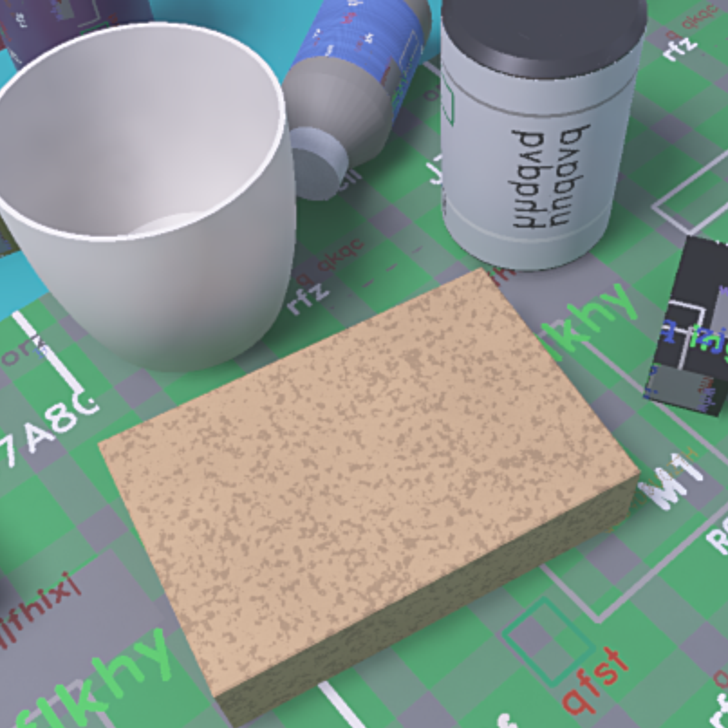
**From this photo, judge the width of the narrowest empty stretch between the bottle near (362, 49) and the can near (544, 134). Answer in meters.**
0.03 m.

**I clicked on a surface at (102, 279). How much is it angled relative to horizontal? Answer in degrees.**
89 deg.

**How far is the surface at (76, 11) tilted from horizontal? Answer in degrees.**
90 deg.

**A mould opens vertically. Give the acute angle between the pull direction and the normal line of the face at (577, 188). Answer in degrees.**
90 deg.

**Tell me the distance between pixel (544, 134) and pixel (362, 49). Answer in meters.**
0.12 m.

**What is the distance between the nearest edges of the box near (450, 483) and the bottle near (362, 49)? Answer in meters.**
0.08 m.

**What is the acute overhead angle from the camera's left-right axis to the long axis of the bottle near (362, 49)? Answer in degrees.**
73 deg.

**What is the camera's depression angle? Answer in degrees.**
55 deg.

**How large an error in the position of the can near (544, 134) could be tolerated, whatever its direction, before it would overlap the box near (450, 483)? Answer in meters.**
0.03 m.

